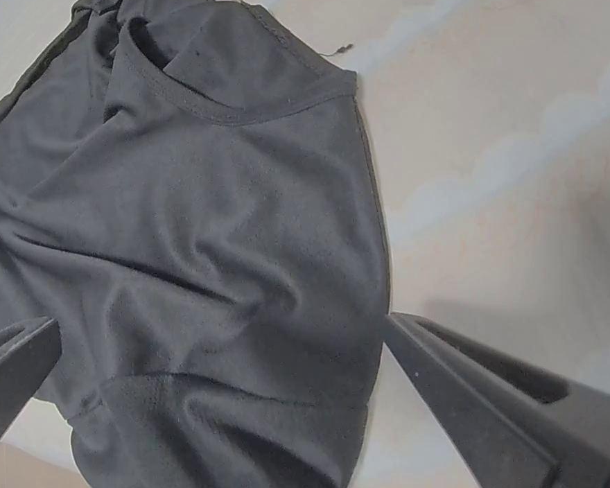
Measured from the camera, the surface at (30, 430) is 21.2 centimetres away.
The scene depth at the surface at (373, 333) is 13.2 centimetres.
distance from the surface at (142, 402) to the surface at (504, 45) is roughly 21.0 centimetres
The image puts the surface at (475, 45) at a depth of 13.3 centimetres.
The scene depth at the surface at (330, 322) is 13.7 centimetres.
